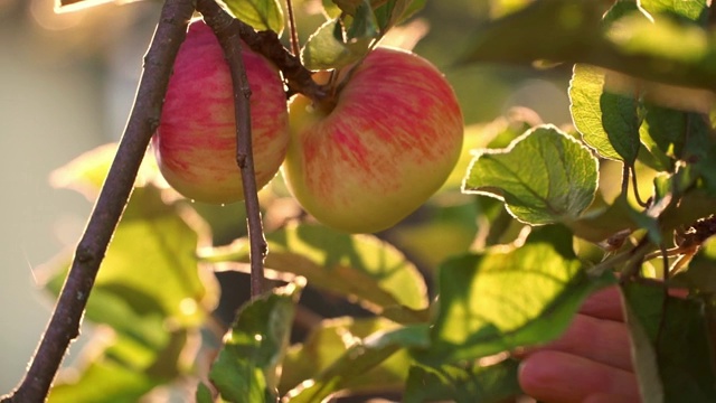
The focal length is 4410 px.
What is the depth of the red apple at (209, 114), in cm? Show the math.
Opposite edges: (202, 20), (202, 203)
Real size ≈ 6.1 cm
Size in the image = 203 - 20 = 183 px
Distance from the camera = focal length · real size / size in the image = 4410 · 6.1 / 183 = 147.0 cm
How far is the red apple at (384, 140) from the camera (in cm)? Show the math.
Opposite edges: (373, 49), (372, 233)
Real size ≈ 6.3 cm
Size in the image = √((373 - 372)² + (233 - 49)²) = 184 px
Distance from the camera = focal length · real size / size in the image = 4410 · 6.3 / 184 = 151.0 cm
